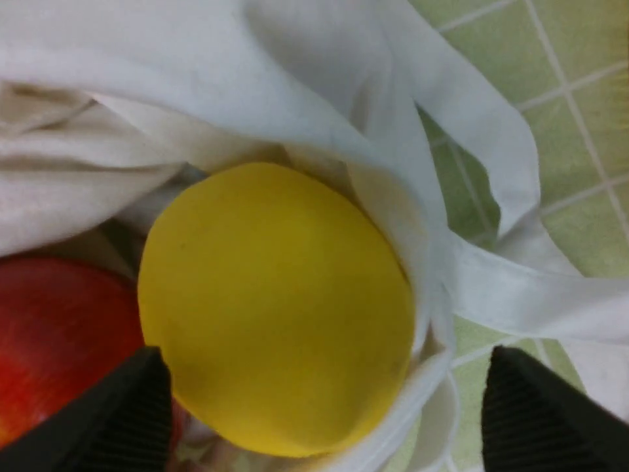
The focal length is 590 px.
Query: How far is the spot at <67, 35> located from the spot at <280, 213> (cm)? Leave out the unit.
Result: 6.0
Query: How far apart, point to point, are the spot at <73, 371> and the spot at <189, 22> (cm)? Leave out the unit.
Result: 8.3
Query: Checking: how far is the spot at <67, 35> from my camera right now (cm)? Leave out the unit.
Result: 13.0
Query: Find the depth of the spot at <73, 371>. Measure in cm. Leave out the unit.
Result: 13.6
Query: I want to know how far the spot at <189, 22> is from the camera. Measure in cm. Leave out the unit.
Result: 13.2
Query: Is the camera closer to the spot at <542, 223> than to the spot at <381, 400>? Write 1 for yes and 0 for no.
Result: 0
